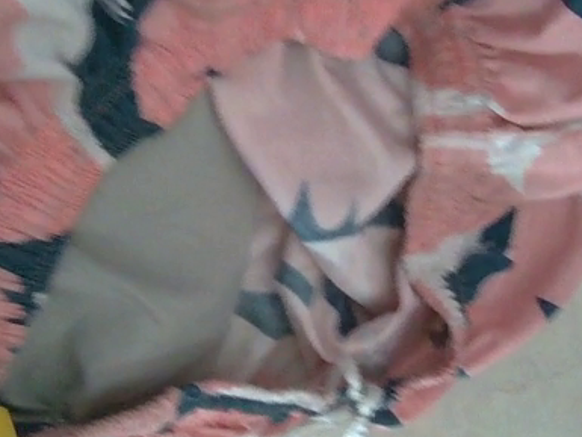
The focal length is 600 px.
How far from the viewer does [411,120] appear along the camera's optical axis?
0.766 feet

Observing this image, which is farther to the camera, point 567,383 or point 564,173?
point 567,383

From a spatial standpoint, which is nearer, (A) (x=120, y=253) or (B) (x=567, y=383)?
(A) (x=120, y=253)

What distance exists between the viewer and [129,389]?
0.699 ft

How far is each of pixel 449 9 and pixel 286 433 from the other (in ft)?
0.584

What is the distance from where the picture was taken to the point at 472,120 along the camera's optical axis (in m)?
0.221

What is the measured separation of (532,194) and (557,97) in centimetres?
4.3

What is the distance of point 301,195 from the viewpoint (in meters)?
0.214

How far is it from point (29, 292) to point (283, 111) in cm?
10.5

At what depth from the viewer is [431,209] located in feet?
0.777

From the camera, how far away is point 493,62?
0.702 feet

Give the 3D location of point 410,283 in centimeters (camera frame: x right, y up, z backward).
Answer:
(4.8, -2.6, -23.9)

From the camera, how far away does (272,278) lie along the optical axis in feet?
0.767

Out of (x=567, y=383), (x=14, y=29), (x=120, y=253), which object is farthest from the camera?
(x=567, y=383)

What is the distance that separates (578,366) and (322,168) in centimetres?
20.6

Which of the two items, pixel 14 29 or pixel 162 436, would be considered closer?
pixel 14 29

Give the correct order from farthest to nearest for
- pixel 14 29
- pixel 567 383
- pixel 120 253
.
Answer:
pixel 567 383
pixel 120 253
pixel 14 29

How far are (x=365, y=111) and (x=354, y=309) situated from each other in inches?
3.12

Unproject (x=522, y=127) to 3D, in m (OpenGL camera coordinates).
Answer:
(0.087, 0.034, -0.220)

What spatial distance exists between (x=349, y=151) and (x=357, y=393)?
9.1 centimetres

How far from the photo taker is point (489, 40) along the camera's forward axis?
0.695 ft

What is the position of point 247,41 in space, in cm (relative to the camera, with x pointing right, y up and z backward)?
(-1.4, 5.8, -19.5)

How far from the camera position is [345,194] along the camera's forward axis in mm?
219
